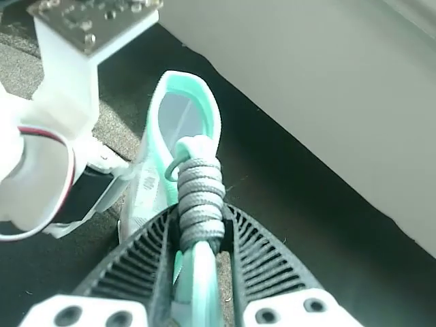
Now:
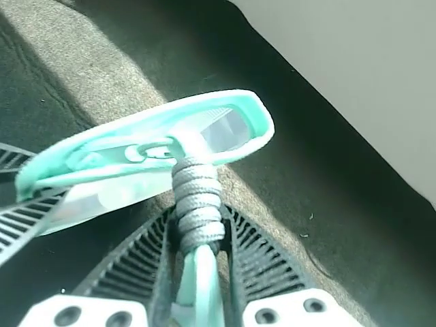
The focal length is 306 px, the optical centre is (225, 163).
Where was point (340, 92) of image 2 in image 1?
[300, 127]
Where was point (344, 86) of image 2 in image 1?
[303, 122]
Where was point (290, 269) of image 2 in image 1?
on the gripper
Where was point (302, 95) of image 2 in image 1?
[268, 131]
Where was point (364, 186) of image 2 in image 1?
[331, 211]
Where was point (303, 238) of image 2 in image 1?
hidden
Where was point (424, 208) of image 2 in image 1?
[389, 228]
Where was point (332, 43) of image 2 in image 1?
[289, 86]
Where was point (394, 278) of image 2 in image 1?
[368, 297]
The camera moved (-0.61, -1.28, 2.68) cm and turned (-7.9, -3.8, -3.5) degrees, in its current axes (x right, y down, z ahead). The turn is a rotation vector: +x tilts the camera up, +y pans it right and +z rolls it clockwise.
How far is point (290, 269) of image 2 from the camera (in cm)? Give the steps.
Same point in image 1: it moves with the camera, so can't triangulate
Depth by eye ≈ 9.2 cm
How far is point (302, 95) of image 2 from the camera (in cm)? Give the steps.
Same point in image 1: (268, 131)
Lens distortion: small
Without the rotation = (268, 131) rotated by (7.9, 3.8, 3.5) degrees = (294, 90)
Disparity in x = 294 - 302 = -8 px, too small to triangulate
Depth by eye ≈ 45.1 cm
